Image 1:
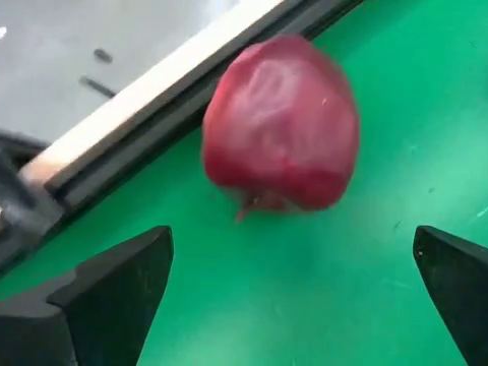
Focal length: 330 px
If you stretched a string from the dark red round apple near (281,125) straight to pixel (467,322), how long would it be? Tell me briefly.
That's roughly 81 mm.
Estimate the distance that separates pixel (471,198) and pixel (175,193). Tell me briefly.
It's about 158 mm.
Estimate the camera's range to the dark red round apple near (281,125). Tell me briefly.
Depth: 118 mm.
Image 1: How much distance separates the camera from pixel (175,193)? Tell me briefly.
Pixel (175,193) sits about 186 mm away.
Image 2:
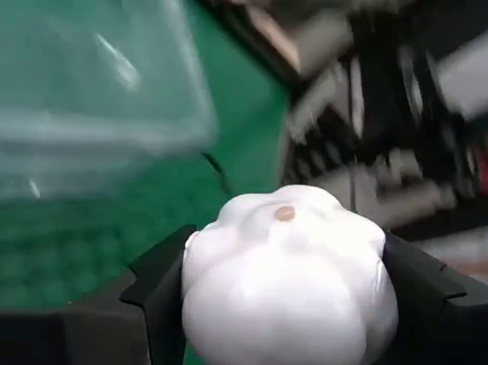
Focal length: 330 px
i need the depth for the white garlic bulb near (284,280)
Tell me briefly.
Roughly 69 mm from the viewpoint.
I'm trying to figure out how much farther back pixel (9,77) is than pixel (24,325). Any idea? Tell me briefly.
It's 262 mm farther away.
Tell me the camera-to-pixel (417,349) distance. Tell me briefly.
63 mm from the camera.
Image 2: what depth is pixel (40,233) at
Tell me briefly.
It's roughly 264 mm from the lens.
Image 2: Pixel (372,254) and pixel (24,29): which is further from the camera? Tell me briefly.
Pixel (24,29).
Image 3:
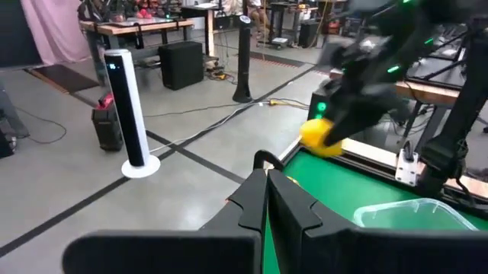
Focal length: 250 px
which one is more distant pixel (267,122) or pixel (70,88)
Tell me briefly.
Pixel (70,88).
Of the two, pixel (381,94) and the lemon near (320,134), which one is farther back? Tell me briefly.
The lemon near (320,134) sits farther back.
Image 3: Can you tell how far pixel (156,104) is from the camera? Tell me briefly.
It's 3074 mm away.
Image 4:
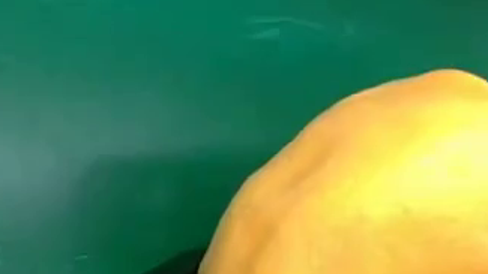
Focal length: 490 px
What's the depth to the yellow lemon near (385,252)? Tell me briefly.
66 mm.
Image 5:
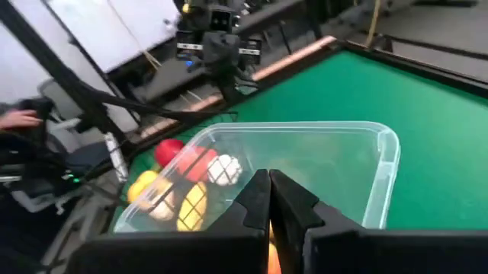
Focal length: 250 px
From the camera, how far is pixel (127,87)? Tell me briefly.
Its depth is about 3525 mm.
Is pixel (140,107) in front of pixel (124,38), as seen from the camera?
yes
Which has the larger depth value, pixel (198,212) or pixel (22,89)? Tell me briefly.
That would be pixel (22,89).
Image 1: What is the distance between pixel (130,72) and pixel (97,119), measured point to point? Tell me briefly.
That's roughly 34 mm.
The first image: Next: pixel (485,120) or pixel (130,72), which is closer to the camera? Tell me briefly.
Should be pixel (485,120).
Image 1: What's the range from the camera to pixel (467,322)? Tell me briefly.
The depth is 78 mm.
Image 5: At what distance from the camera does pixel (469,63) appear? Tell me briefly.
I'd say 1712 mm.
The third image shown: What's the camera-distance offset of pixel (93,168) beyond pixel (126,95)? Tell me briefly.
Pixel (93,168) is farther by 400 mm.
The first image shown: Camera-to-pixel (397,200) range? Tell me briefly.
168 mm or so.
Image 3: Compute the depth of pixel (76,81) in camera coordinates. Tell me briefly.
I'd say 3589 mm.
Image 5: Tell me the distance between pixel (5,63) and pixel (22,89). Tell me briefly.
approx 318 mm
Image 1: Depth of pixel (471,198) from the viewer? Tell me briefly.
About 162 mm.
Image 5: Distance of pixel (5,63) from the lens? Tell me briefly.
Close to 2739 mm.
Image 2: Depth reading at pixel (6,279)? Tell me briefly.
239 mm.
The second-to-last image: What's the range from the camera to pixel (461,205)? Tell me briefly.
About 65 mm from the camera.
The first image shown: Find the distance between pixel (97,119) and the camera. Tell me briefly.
The depth is 182 mm.
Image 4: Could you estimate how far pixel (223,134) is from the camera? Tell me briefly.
Estimated at 109 mm.
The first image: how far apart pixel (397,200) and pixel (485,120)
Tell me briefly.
Somewhere around 64 mm.
